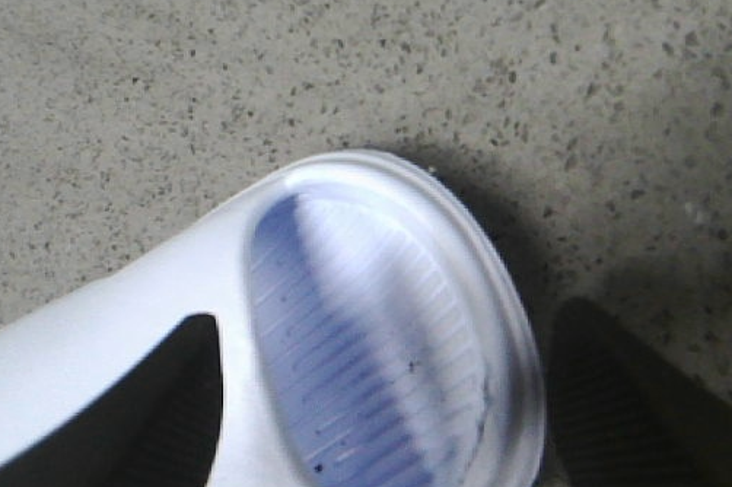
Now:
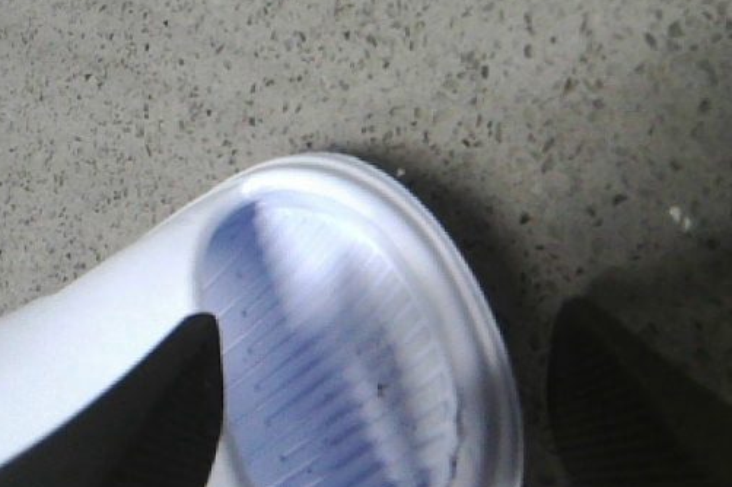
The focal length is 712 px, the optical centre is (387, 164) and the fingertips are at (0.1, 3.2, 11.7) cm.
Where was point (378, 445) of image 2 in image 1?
[409, 417]
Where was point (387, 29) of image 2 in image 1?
[421, 37]
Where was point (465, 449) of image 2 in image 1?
[492, 415]
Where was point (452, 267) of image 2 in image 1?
[483, 253]
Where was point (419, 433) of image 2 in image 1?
[447, 405]
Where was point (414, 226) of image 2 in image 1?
[448, 216]
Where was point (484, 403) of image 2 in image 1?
[510, 375]
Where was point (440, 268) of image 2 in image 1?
[472, 254]
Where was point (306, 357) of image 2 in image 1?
[342, 338]
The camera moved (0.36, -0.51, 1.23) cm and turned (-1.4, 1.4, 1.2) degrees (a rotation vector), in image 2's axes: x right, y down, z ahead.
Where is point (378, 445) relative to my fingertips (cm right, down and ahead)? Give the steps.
Same point in image 1: (409, 417)
Lens distortion: small
Corrected for the turn = (409, 417) rotated by (1.4, -1.4, -1.2) degrees = (397, 397)
Parallax in y = 397 − 445 = -48 px
Pixels from centre = 397 − 164 = 233 px
Depth = (focal length × move down − pixels from centre × move ahead) / parallax = (712 × (-0.51) − 233 × 1.23) / (-48) = (-363.12 − 286.59) / (-48) = -649.71 / (-48) = 13.5 cm
Right of the camera = (x − centre x) × depth / focal length = (378 − 387) × 13.5 / 712 = -0.2 cm
Down from the camera = (y − centre y) × depth / focal length = (445 − 164) × 13.5 / 712 = 5.3 cm
Offset = (right, down, depth) − fingertips = (-0.2, 5.3, 13.5) − (0.1, 3.2, 11.7) = (-0.3, 2.1, 1.8) cm
Between the fingers? no
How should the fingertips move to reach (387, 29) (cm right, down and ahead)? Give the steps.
Same point in image 1: (421, 37)
Lens distortion: small
Corrected for the turn = (421, 37) rotated by (1.4, -1.4, -1.2) degrees = (401, 19)
Parallax in x = 401 − 387 = 14 px
Pixels from centre = 401 − 387 = 14 px
Depth = (focal length × move right − pixels from centre × move ahead) / parallax = (712 × 0.36 − 14 × 1.23) / 14 = (256.32 − 17.22) / 14 = 239.1 / 14 = 17.1 cm
Right of the camera = (x − centre x) × depth / focal length = (387 − 387) × 17.1 / 712 = 0.0 cm
Down from the camera = (y − centre y) × depth / focal length = (29 − 164) × 17.1 / 712 = -3.2 cm
Offset = (right, down, depth) − fingertips = (0.0, -3.2, 17.1) − (0.1, 3.2, 11.7) = (-0.1, -6.4, 5.4) cm
Between the fingers? no
